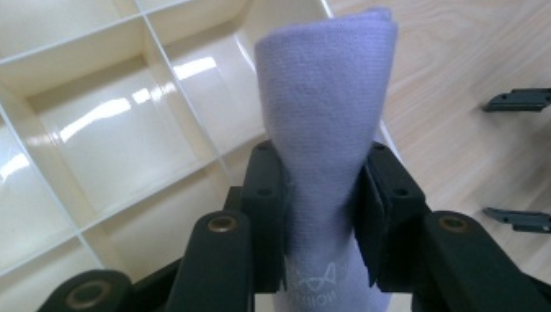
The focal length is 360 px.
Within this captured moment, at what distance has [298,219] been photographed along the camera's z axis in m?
0.090

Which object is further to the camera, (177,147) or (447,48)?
(447,48)

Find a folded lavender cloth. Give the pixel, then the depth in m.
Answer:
[329,138], 0.083 m

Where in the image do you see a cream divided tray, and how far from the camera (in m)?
[102,113], 0.174 m

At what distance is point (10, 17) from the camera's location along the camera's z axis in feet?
0.535

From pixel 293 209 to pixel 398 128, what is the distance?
0.174 meters

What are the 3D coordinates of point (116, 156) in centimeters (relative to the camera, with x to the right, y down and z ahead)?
(-7.7, 0.0, 17.6)

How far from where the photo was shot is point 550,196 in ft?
0.971

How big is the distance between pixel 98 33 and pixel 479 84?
0.872 feet

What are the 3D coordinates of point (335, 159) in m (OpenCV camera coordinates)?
(0.015, 0.001, 0.085)

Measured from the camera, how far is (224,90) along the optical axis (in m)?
0.197

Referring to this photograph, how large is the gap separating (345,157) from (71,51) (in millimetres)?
116

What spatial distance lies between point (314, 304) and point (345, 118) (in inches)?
1.98

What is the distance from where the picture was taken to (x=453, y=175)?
25.7cm

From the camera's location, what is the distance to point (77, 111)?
0.170 m

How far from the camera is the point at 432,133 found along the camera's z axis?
25.1 centimetres

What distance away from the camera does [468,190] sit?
0.262m

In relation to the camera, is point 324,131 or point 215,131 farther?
point 215,131

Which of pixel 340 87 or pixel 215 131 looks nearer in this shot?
pixel 340 87
